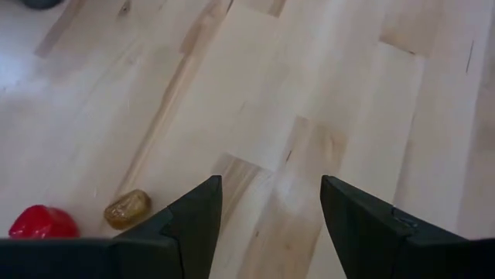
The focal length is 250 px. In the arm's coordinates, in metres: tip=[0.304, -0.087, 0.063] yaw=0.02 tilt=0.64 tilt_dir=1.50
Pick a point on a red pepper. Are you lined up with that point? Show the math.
Red pepper: at (43, 222)
Spot straight below the gripper: (258, 197)
Offset right in the image ≈ -0.133 m
Offset up in the image ≈ -0.015 m
Image right, in the arm's axes = (cos(yaw), sin(yaw)) = (cos(0.02), sin(0.02)) = (1.000, 0.020)
Image up, in the arm's axes = (-sin(yaw), cos(yaw)) = (-0.020, 1.000)
Move = offset right × image right + offset up × image up = -0.133 × (1.000, 0.020) + (-0.015) × (-0.020, 1.000) = (-0.133, -0.018) m
Target = tip + move = (0.304, -0.087) + (-0.133, -0.018) = (0.171, -0.105) m
Length of the move = √((-0.133)² + (-0.018)²) = 0.134 m
Lined up (within 0.02 m)? 0.134 ≥ 0.02, so no
